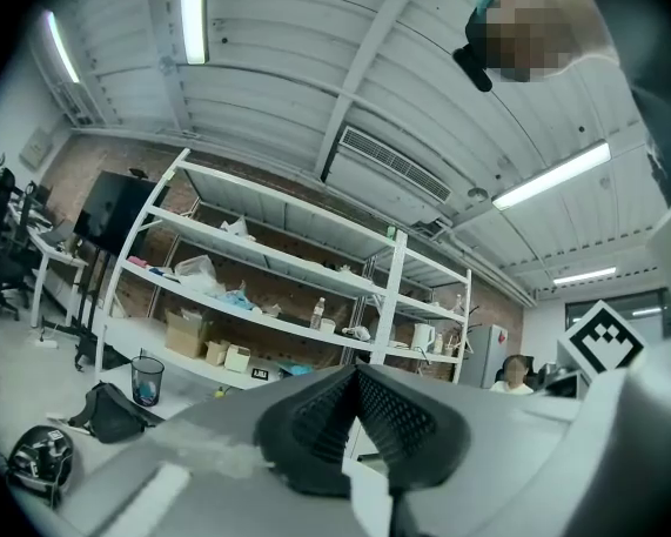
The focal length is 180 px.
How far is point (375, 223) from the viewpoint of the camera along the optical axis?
216.6 cm

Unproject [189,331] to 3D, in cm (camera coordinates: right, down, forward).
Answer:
(-90.5, 38.2, 90.0)

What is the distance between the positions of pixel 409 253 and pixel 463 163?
1190 millimetres

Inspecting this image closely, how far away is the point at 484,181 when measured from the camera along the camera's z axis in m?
1.48

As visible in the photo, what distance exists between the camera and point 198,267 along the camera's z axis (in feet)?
3.45

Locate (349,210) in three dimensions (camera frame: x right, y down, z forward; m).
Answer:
(0.168, -0.711, 2.121)

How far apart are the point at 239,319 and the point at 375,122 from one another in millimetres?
2254

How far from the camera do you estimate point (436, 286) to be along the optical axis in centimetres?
203.6

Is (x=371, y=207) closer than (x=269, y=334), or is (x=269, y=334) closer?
(x=269, y=334)

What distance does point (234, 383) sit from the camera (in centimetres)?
87.5

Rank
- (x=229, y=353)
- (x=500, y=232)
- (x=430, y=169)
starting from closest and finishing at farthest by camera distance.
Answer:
(x=229, y=353)
(x=430, y=169)
(x=500, y=232)

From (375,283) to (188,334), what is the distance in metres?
1.77

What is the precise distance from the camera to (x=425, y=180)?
5.105ft

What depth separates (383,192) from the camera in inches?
70.43

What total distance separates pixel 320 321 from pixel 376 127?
1.84 meters

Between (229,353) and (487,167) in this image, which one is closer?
(229,353)

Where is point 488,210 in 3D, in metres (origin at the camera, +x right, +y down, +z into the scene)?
(1.771, -0.696, 1.608)

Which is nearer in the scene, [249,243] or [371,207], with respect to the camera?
[249,243]

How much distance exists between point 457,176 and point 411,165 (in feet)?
2.12

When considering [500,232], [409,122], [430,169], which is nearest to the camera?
[409,122]

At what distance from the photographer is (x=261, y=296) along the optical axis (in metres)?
1.62

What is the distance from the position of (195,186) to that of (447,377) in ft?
12.43

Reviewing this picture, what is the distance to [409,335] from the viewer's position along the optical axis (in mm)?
2001
